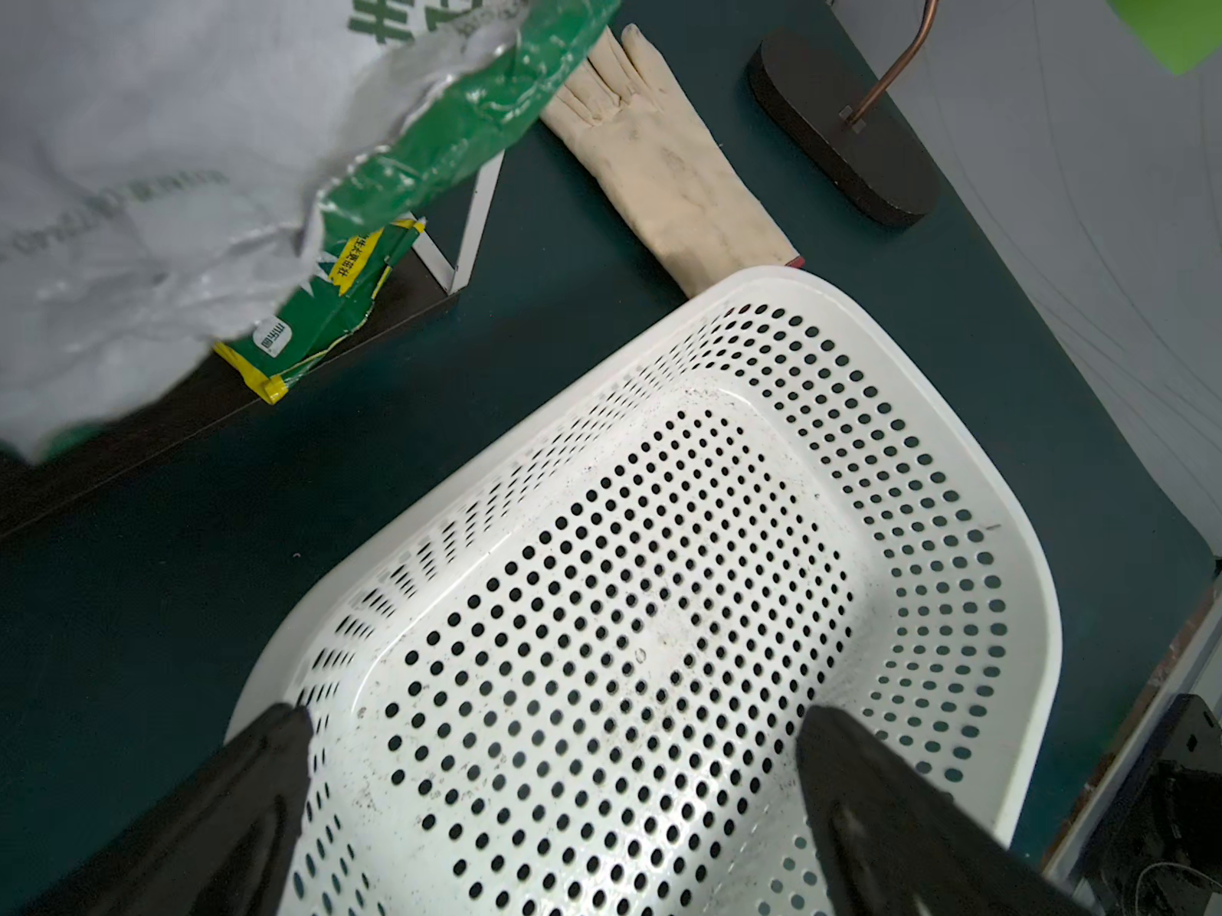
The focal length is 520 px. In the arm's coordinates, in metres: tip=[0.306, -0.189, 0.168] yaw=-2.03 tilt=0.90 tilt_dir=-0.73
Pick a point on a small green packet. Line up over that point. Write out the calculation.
Small green packet: pixel (320, 319)
Spot straight below the gripper: (443, 699)
Gap right in the picture ≈ -0.070 m
Gap up in the picture ≈ 0.144 m
Picture right, in the arm's axes = (cos(yaw), sin(yaw)) = (cos(-2.03), sin(-2.03)) = (-0.443, -0.896)
Picture up, in the arm's axes = (-sin(yaw), cos(yaw)) = (0.896, -0.443)
Move = gap right × picture right + gap up × picture up = -0.070 × (-0.443, -0.896) + 0.144 × (0.896, -0.443) = (0.160, -0.001) m
New position = tip + move = (0.306, -0.189) + (0.160, -0.001) = (0.466, -0.190) m
Length of the move = √(0.160² + (-0.001)²) = 0.160 m
Lined up to begin with (within 0.02 m)? 0.160 ≥ 0.02, so no
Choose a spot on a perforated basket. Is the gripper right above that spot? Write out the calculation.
Perforated basket: pixel (983, 557)
Spot straight below the gripper: (443, 699)
Gap right in the picture ≈ 0.274 m
Gap up in the picture ≈ 0.064 m
Picture right, in the arm's axes = (cos(yaw), sin(yaw)) = (cos(-2.03), sin(-2.03)) = (-0.443, -0.896)
Picture up, in the arm's axes = (-sin(yaw), cos(yaw)) = (0.896, -0.443)
Move = gap right × picture right + gap up × picture up = 0.274 × (-0.443, -0.896) + 0.064 × (0.896, -0.443) = (-0.064, -0.274) m
New position = tip + move = (0.306, -0.189) + (-0.064, -0.274) = (0.242, -0.463) m
Length of the move = √((-0.064)² + (-0.274)²) = 0.281 m
Lined up (within 0.02 m)? 0.281 ≥ 0.02, so no
